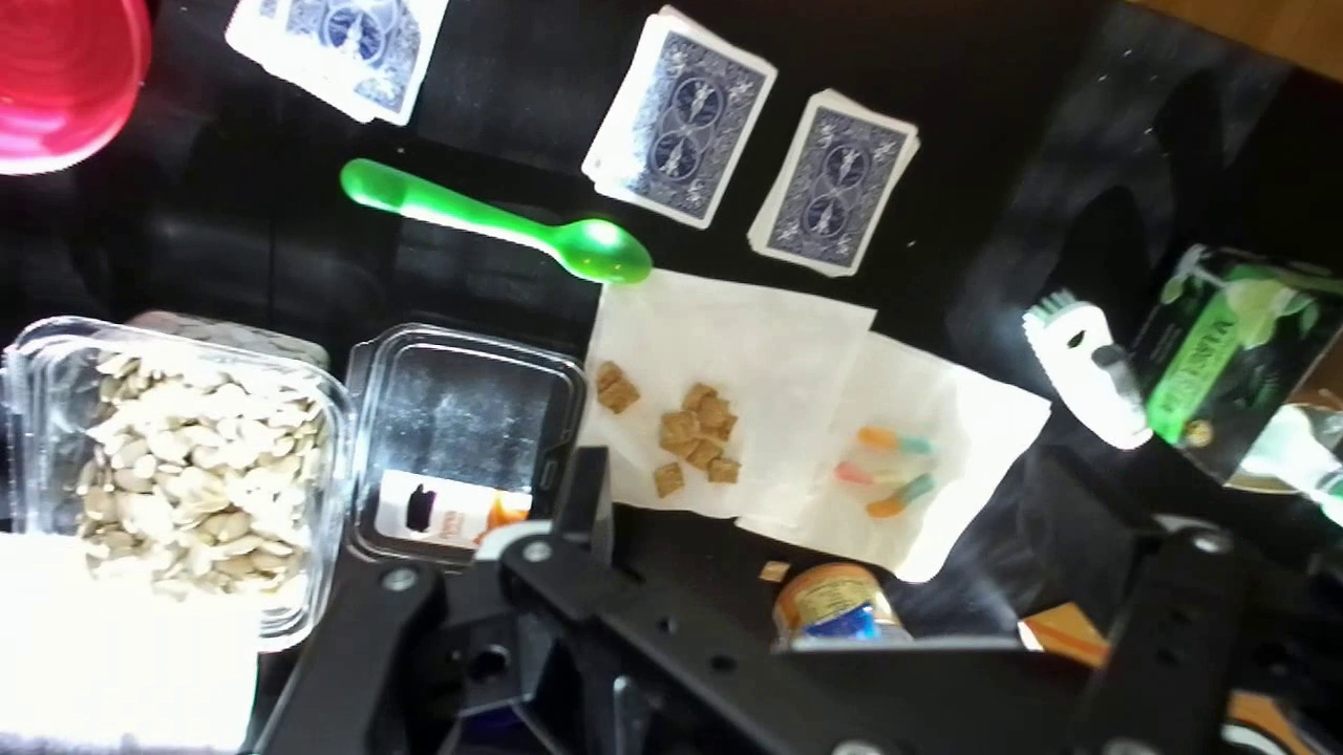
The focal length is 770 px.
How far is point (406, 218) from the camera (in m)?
0.397
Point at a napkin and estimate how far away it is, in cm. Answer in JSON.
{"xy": [746, 325], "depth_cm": 45.9}
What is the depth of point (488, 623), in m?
0.111
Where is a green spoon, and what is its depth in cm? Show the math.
Pixel: (477, 216)
Endpoints: (341, 185), (652, 264)
Apparent size = sqrt((652 - 341)^2 + (264 - 185)^2) = 321 px
True size: about 16.1 cm
Distance = focal length * true size / apparent size = 770 * 16.1 / 321 = 38.6 cm
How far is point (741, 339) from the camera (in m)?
0.464
